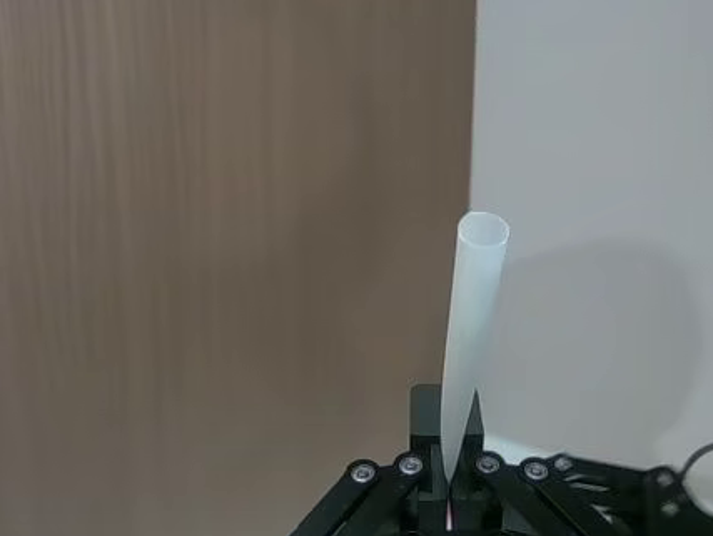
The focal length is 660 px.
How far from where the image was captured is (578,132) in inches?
25.91

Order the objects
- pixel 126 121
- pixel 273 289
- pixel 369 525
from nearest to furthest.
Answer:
pixel 369 525
pixel 126 121
pixel 273 289

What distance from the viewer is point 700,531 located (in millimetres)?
227

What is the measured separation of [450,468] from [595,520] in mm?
36

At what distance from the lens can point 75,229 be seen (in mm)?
384

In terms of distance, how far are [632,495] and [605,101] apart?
49.1 cm

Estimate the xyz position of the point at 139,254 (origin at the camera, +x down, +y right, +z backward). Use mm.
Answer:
(-8, -133, -420)

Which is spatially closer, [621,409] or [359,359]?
[359,359]

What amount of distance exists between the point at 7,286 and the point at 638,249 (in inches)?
21.90

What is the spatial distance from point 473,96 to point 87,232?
0.466m

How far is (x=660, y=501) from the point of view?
231 mm

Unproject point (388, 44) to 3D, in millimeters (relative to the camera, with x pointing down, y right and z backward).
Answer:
(-200, 29, -585)

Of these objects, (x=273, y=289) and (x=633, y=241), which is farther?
(x=633, y=241)

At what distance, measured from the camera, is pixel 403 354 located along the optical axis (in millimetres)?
693

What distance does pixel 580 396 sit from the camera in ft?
2.414

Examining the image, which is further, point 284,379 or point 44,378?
point 284,379

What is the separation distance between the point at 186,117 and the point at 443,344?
1.419 feet

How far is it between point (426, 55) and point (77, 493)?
0.473 m

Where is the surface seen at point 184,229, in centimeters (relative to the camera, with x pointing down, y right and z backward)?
(-2.5, -11.2, -44.5)

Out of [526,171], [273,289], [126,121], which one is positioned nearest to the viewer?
[126,121]

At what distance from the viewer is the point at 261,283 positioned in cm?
50.9

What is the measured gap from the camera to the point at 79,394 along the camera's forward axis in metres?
0.402

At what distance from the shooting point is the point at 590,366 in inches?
28.31
